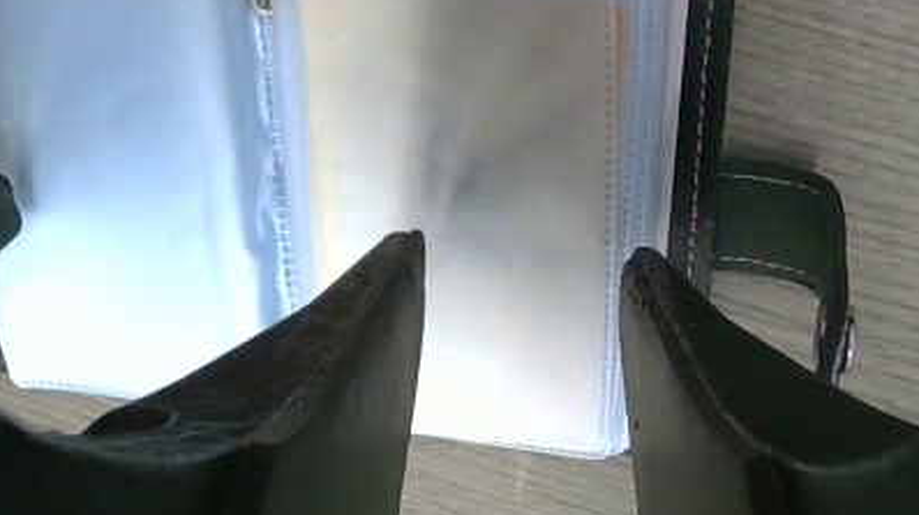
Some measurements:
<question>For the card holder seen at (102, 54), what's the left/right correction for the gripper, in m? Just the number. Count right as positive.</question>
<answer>-0.075</answer>
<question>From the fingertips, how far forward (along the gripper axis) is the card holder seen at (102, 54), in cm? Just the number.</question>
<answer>3.6</answer>
